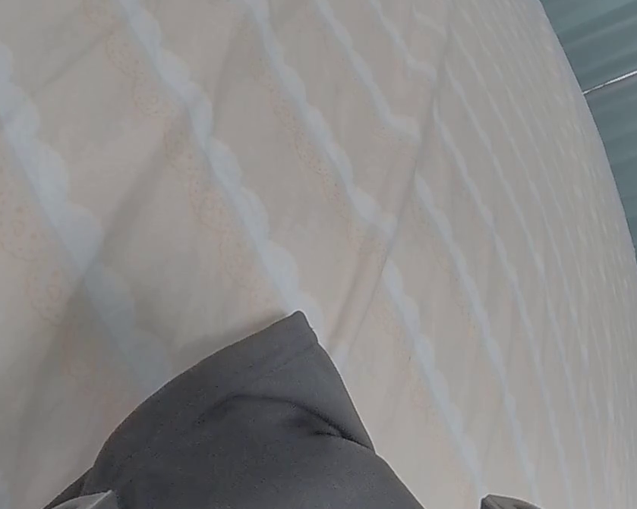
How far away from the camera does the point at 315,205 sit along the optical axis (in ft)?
0.720

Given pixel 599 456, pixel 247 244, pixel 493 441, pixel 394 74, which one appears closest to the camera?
pixel 247 244

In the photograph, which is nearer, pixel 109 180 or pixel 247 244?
pixel 109 180

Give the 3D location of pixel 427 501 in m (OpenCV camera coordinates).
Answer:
(0.073, 0.157, 0.221)

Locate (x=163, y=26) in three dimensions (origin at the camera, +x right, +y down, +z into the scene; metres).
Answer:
(-0.078, -0.121, 0.186)

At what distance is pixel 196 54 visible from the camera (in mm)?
194

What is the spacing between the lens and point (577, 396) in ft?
1.422

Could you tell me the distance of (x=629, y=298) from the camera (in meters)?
0.812

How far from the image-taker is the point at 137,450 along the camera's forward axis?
0.114 metres

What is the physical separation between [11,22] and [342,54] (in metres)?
0.210

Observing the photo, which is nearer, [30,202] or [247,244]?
[30,202]

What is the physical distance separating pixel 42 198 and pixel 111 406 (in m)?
0.084

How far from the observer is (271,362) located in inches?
5.92

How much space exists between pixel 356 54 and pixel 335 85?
49 mm

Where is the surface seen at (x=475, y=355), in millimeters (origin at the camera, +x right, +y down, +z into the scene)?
(122, 75, 287)

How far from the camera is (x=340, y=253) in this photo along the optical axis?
8.73 inches

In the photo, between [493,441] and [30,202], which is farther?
[493,441]

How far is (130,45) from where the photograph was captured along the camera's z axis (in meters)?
0.171

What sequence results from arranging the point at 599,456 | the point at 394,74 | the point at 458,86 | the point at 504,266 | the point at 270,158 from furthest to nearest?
the point at 599,456 > the point at 458,86 > the point at 504,266 > the point at 394,74 > the point at 270,158

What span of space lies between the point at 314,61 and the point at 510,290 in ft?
0.844

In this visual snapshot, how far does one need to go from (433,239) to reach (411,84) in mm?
138

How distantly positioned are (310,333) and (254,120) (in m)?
0.117

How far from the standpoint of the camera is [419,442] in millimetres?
227
